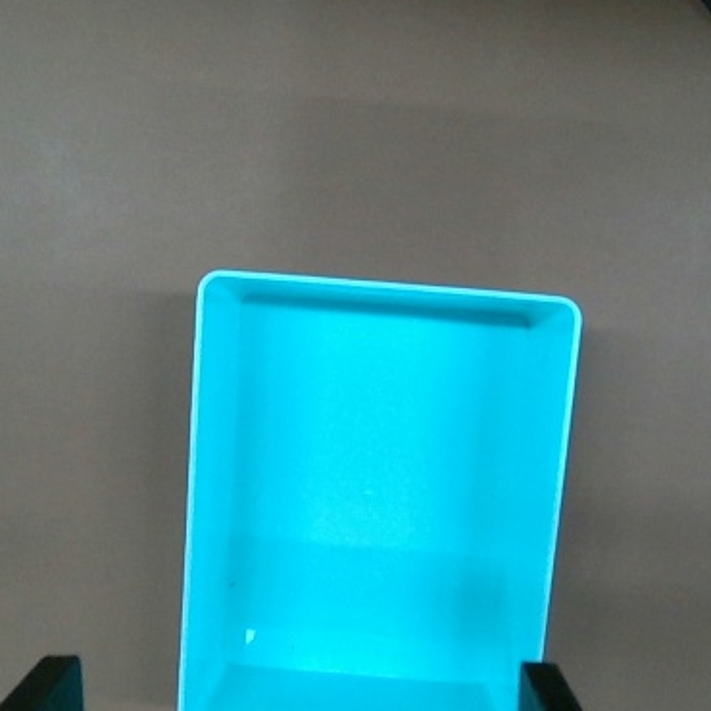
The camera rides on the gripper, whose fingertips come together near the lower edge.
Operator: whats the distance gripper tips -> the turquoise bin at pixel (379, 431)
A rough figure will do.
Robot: Roughly 418 millimeters
